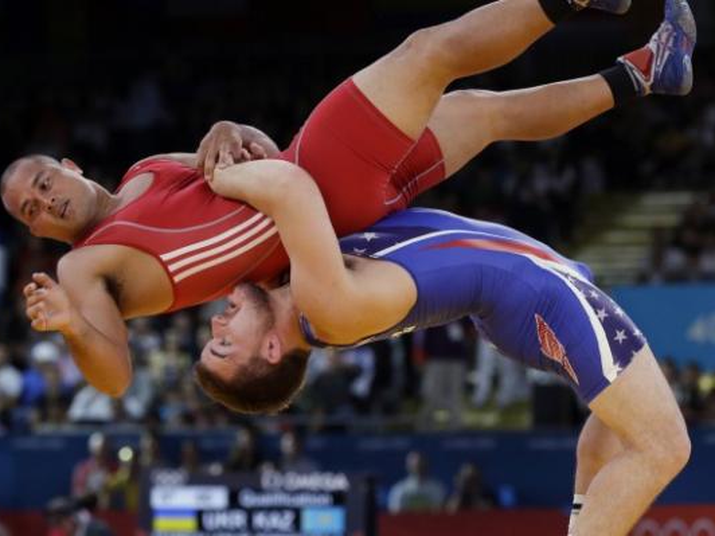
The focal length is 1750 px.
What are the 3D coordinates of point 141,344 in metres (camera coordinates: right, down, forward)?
(-1.73, 0.61, 14.06)

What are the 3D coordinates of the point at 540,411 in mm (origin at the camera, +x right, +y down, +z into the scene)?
(1322, 1036, 12616)

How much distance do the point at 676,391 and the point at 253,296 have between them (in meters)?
7.99

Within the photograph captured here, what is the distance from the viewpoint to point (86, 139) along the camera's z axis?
62.6 feet

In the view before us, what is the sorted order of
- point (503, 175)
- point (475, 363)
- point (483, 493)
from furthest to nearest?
1. point (503, 175)
2. point (475, 363)
3. point (483, 493)

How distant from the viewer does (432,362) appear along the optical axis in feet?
44.6

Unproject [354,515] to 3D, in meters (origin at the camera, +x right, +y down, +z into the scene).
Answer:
(-0.02, 1.35, 9.56)

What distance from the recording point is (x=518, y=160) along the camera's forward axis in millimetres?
18005

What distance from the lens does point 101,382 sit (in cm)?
530

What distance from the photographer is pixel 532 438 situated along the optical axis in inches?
472

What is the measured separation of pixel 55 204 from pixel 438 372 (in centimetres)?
833

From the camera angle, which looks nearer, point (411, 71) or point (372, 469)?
point (411, 71)

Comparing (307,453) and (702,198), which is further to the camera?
(702,198)

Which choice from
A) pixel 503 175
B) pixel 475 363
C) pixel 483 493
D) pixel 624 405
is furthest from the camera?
pixel 503 175

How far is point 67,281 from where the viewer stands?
5248mm

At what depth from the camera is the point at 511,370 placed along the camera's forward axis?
1439 centimetres

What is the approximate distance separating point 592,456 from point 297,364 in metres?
0.96

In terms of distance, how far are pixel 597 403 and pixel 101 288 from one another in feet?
4.97

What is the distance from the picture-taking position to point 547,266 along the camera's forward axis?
5.22 metres

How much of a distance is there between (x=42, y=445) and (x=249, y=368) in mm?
7647

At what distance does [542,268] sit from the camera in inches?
205

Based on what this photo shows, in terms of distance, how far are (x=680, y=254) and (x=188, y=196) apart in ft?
33.9

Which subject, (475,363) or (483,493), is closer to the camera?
(483,493)
